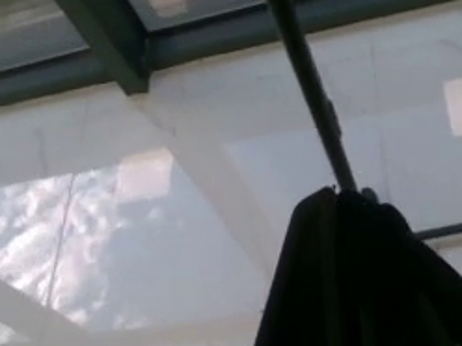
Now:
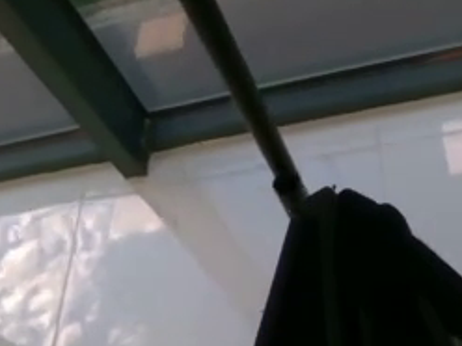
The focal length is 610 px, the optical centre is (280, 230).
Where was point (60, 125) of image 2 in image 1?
[68, 47]
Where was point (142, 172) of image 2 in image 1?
[144, 90]
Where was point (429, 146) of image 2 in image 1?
[420, 53]
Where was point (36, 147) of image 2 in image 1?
[40, 70]
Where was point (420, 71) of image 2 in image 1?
out of view
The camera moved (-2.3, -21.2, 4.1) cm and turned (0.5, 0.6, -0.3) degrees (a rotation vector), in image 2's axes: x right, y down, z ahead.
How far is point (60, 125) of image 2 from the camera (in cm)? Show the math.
In image 1: (68, 47)
Lens distortion: small
Without the rotation = (68, 47) rotated by (-0.5, -0.6, 0.3) degrees = (62, 51)
Parallax in y = 51 − 125 = -74 px
Pixels from centre = 51 − 230 = -179 px
Depth = (focal length × move down − pixels from centre × move ahead) / parallax = (610 × (-21.2) − (-179) × 4.1) / (-74) = (-12932 − (-733.9)) / (-74) = -12198.1 / (-74) = 164.8 cm
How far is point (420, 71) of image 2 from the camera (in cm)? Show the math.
In image 1: out of view, so can't triangulate
Depth by eye ≈ 143.5 cm
